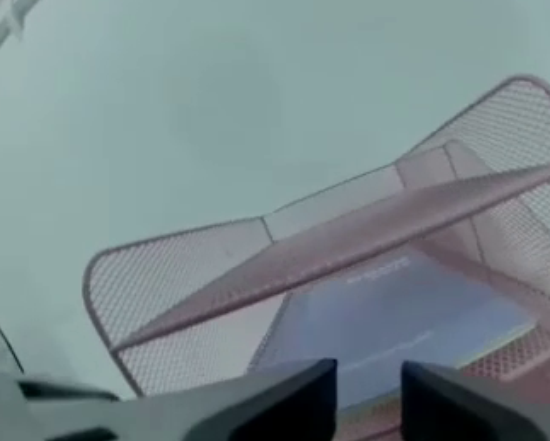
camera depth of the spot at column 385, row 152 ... 0.411 m
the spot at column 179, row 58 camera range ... 0.513 m
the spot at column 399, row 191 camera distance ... 0.344 m
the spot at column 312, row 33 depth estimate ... 0.442 m
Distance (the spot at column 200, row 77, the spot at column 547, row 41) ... 0.738 m
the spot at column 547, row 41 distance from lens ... 0.295 m
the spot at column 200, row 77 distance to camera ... 0.500 m
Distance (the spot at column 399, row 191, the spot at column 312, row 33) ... 0.349 m
